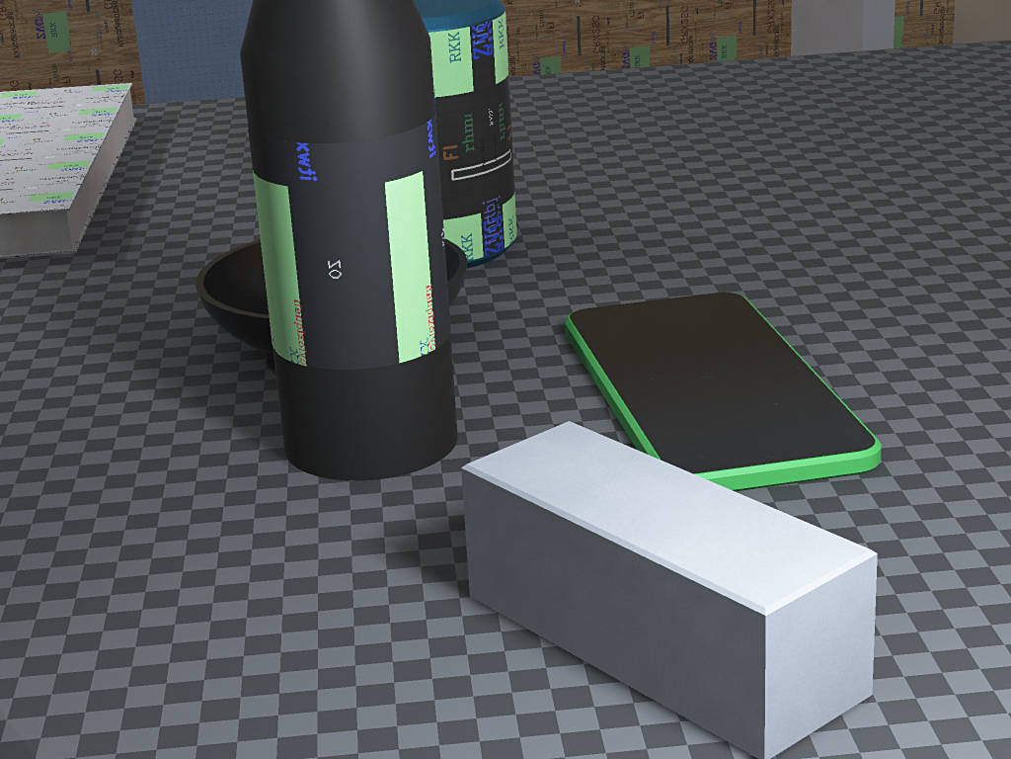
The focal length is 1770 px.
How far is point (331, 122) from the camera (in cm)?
53.6
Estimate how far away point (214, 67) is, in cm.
336.0
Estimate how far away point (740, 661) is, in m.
0.43
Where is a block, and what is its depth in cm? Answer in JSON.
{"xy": [673, 585], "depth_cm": 43.7}
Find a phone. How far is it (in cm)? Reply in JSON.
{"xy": [719, 392], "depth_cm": 61.5}
